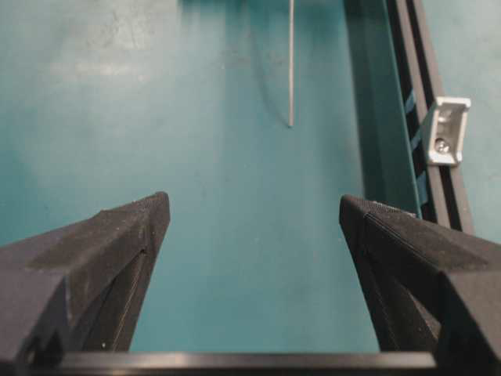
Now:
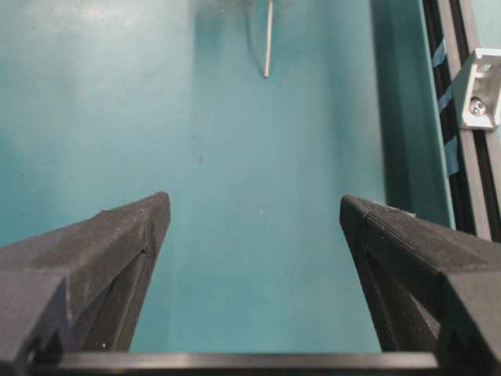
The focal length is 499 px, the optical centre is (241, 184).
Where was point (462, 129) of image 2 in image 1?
[429, 165]
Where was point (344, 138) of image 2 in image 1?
[330, 175]
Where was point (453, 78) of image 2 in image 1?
[421, 123]
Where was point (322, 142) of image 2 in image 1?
[310, 179]
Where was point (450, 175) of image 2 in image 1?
[421, 205]
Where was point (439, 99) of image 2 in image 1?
[411, 140]
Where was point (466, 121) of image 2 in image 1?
[433, 158]
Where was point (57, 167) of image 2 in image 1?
[77, 200]
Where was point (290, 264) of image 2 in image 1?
[283, 284]
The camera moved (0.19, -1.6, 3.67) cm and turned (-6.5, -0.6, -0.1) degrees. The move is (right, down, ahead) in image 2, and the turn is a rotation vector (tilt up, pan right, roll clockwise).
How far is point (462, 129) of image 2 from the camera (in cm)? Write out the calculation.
In image 1: (429, 165)
Lens distortion: small
Corrected for the turn = (429, 165) rotated by (6.5, 0.6, 0.1) degrees = (437, 108)
Parallax in x = 437 − 462 = -25 px
Pixels from centre = 437 − 241 = 196 px
Depth = (focal length × move right − pixels from centre × move ahead) / parallax = (499 × 0.19 − 196 × 3.67) / (-25) = (94.81 − 719.32) / (-25) = -624.51 / (-25) = 25.0 cm
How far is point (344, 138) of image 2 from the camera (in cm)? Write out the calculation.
In image 1: (330, 175)
Lens distortion: small
Corrected for the turn = (330, 175) rotated by (6.5, 0.6, 0.1) degrees = (336, 118)
Parallax in y = 118 − 138 = -20 px
Pixels from centre = 118 − 184 = -66 px
Depth = (focal length × move down − pixels from centre × move ahead) / parallax = (499 × (-1.6) − (-66) × 3.67) / (-20) = (-798.4 − (-242.22)) / (-20) = -556.18 / (-20) = 27.8 cm
